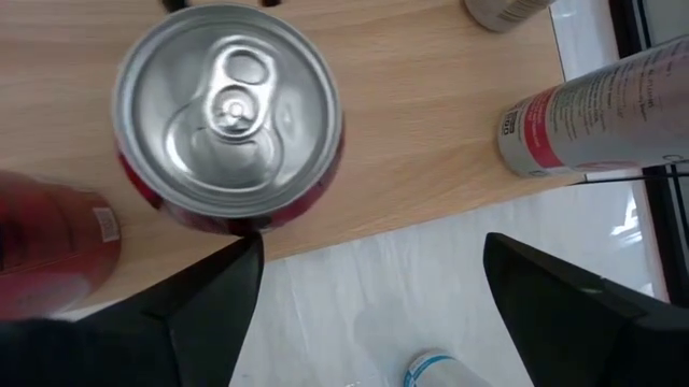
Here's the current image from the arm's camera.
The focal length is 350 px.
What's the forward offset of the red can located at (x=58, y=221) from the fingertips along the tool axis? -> Looks like 2.3 cm.
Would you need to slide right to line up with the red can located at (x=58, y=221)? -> No.
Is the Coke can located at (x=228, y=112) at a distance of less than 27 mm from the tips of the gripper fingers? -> No.
